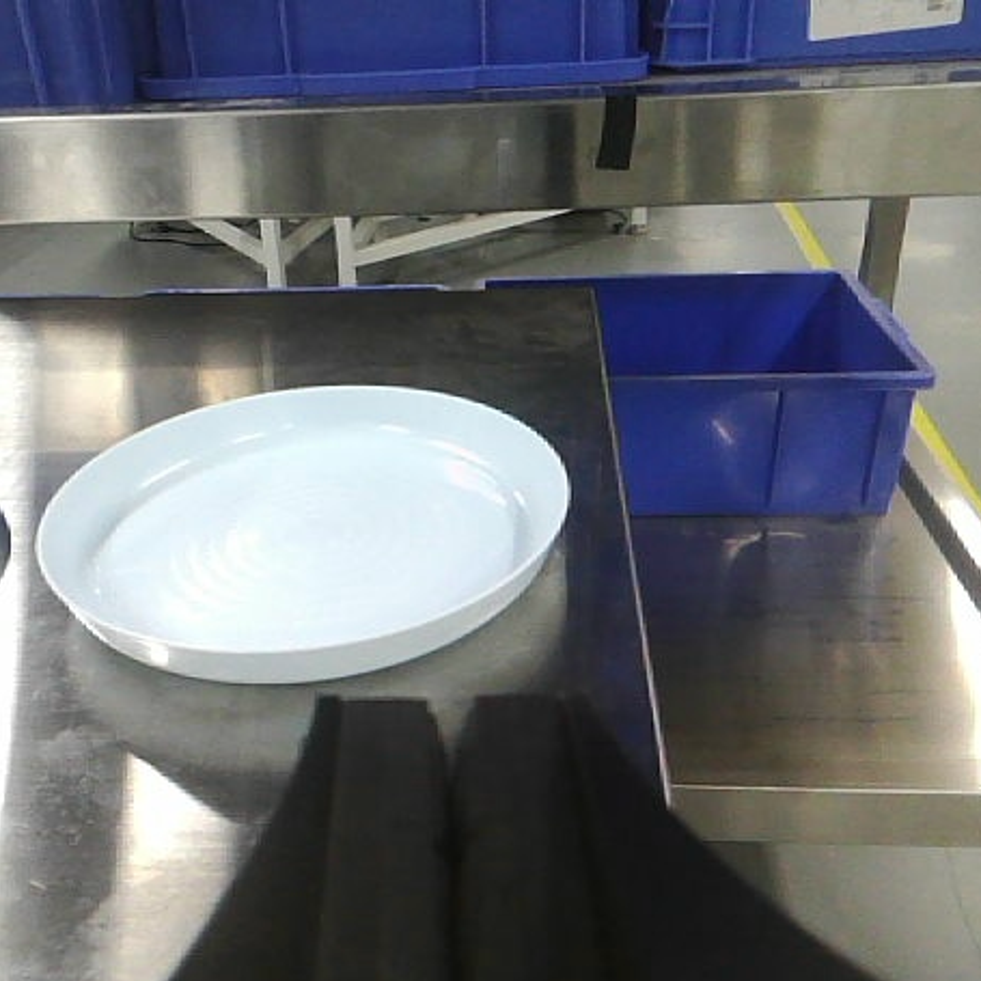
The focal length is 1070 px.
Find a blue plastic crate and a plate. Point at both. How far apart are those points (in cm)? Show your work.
Blue plastic crate: at (220, 48), depth ≈ 73.5 cm
Plate: at (302, 533), depth ≈ 39.0 cm
Difference in the image plane ≈ 33.0 cm
Depth difference = 73.5 − 39.0 = 34.5 cm
Straight-line distance = √(difference in the image plane² + depth difference²) = √(33.0² + 34.5²) = 47.7 cm
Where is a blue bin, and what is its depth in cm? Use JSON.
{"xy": [781, 356], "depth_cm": 133.0}
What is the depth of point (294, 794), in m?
0.096
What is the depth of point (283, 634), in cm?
33.9
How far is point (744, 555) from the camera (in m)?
1.140
